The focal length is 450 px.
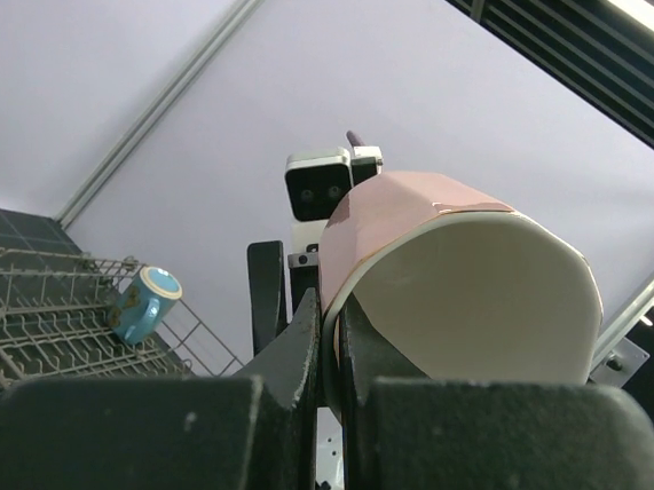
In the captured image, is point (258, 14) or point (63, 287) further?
point (258, 14)

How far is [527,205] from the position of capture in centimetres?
85.2

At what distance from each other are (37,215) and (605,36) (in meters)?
2.658

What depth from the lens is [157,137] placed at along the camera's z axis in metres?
1.032

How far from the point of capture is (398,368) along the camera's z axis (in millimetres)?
84

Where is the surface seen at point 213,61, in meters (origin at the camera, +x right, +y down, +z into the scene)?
(-0.256, -0.415, 1.017)

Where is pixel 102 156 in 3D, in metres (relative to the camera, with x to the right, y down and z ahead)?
(-0.505, -0.200, 1.019)

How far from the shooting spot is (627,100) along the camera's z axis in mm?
2504

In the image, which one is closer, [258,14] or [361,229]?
[361,229]

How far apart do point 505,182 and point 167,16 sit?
0.742 meters

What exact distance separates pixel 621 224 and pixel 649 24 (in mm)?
1643

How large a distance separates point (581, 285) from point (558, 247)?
14 millimetres

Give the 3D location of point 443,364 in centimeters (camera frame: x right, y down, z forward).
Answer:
(4.4, 4.5, 16.9)

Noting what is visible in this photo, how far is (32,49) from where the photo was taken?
737 mm

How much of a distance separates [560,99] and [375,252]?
2.954 ft

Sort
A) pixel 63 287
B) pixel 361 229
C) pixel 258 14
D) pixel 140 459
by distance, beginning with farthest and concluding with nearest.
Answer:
pixel 258 14 → pixel 63 287 → pixel 361 229 → pixel 140 459

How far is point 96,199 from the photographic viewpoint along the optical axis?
1.049 meters

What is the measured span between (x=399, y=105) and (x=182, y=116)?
0.487 m

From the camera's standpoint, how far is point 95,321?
78.1 centimetres

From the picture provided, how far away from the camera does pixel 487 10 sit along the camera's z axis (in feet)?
8.665

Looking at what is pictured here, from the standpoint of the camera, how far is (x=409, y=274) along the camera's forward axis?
0.183 metres

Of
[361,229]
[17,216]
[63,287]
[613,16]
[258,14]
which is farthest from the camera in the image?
[613,16]
